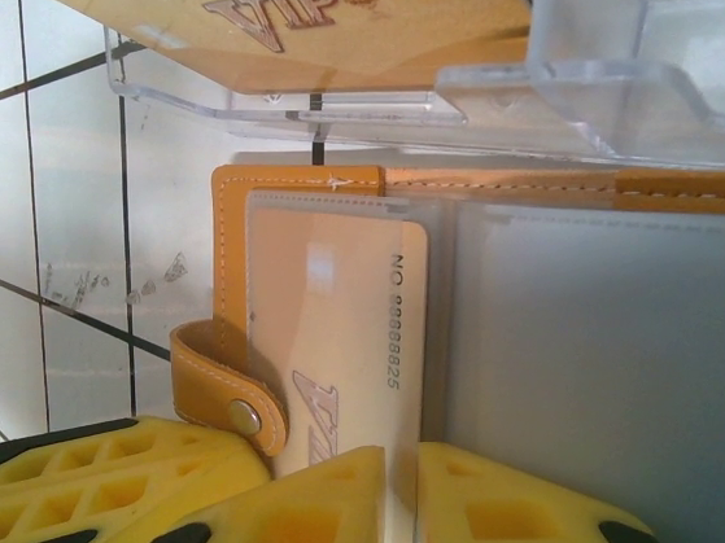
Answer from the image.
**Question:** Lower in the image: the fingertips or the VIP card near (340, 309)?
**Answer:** the fingertips

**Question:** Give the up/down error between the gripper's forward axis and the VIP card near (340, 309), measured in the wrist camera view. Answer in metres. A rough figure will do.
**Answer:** 0.02 m up

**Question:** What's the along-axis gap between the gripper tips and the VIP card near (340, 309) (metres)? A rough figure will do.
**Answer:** approx. 0.02 m

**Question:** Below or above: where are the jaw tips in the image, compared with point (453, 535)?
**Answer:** above

